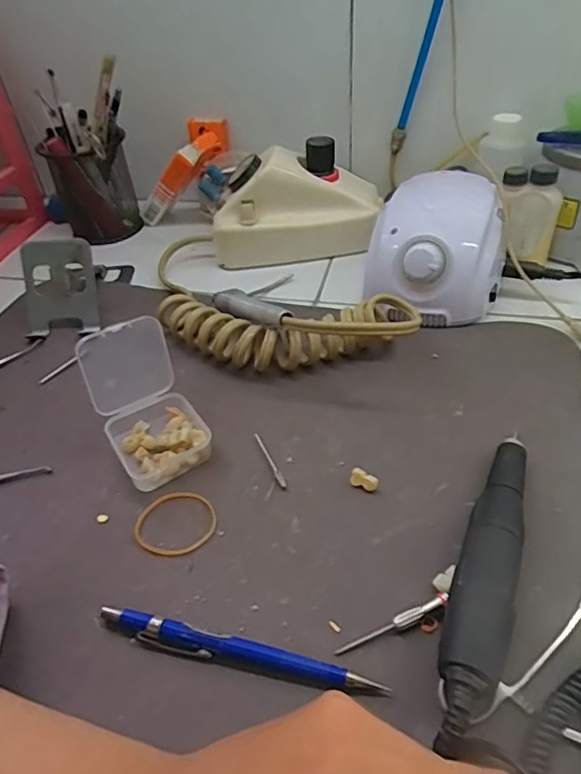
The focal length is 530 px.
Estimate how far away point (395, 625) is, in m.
0.25
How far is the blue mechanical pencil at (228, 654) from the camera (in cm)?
24.4
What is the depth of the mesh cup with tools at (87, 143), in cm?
55.3
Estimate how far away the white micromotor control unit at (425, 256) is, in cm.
43.8
